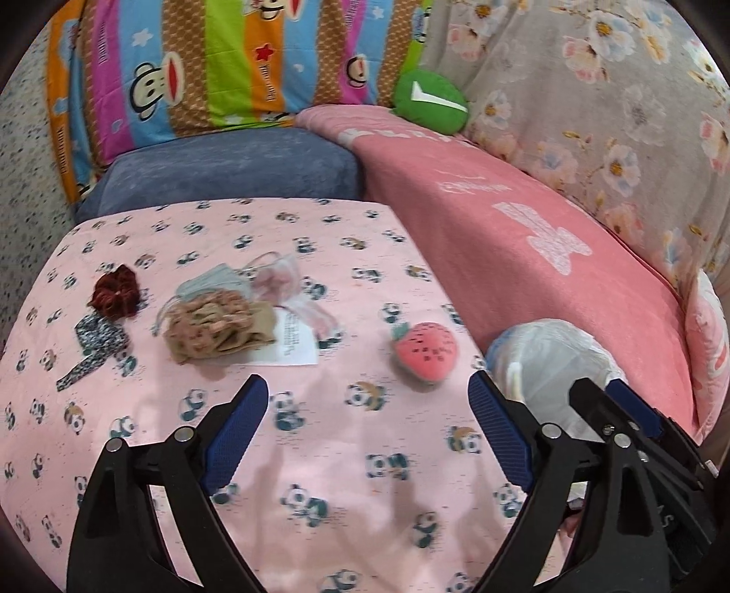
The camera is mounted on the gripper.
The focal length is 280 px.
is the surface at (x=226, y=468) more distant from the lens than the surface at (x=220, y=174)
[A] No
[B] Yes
[A]
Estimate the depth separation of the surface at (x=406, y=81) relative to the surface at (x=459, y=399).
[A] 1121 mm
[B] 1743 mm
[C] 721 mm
[C]
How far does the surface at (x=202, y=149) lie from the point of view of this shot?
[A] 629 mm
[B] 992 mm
[A]
